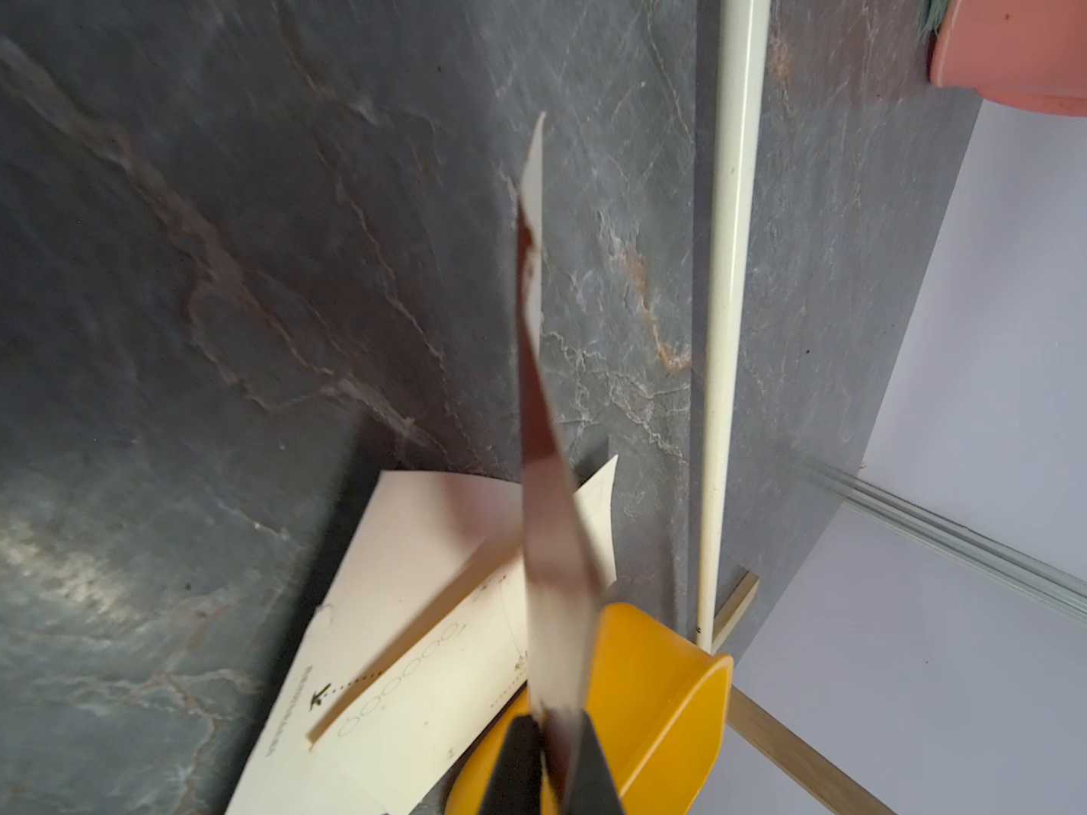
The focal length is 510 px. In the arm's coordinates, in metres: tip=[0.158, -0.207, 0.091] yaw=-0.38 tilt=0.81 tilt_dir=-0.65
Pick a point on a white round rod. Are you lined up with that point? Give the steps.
White round rod: pixel (743, 116)
Where the gripper would land, going straight down: (358, 544)
Gap right in the picture ≈ 0.154 m
Gap up in the picture ≈ 0.076 m
Picture right, in the arm's axes = (cos(yaw), sin(yaw)) = (cos(-0.38), sin(-0.38)) = (0.929, -0.371)
Picture up, in the arm's axes = (-sin(yaw), cos(yaw)) = (0.371, 0.929)
Move = gap right · picture right + gap up · picture up = 0.154 · (0.929, -0.371) + 0.076 · (0.371, 0.929) = (0.171, 0.013) m
Goal = tip + move = (0.158, -0.207) + (0.171, 0.013) = (0.329, -0.194) m
Length of the move = √(0.171² + 0.013²) = 0.171 m
Lined up (within 0.02 m)? 0.171 ≥ 0.02, so no
